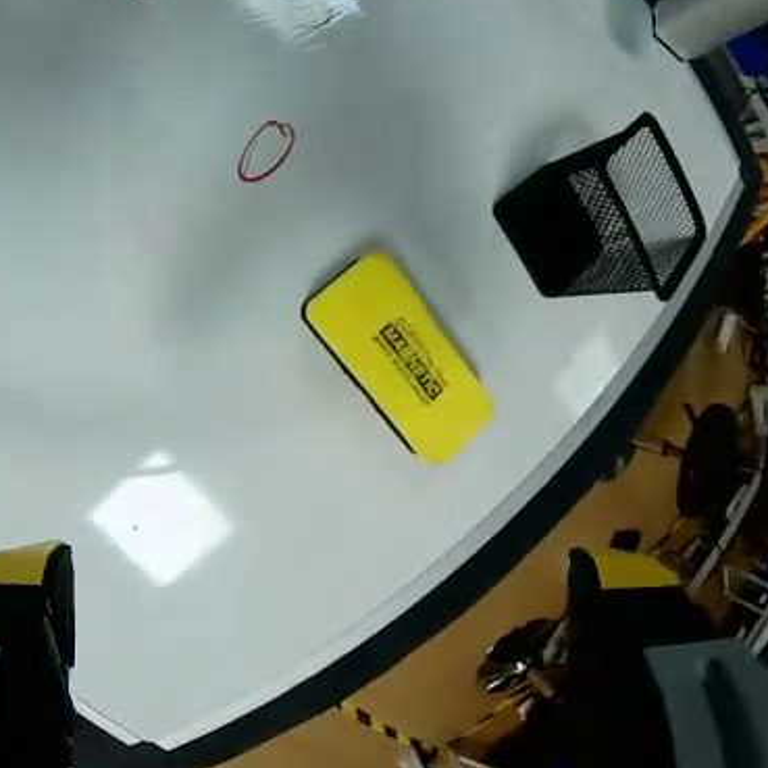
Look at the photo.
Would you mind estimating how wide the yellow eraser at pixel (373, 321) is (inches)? approx. 2.0 in
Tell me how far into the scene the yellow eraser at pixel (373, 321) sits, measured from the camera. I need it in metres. approx. 0.207 m
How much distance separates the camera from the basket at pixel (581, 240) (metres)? approx. 0.245 m
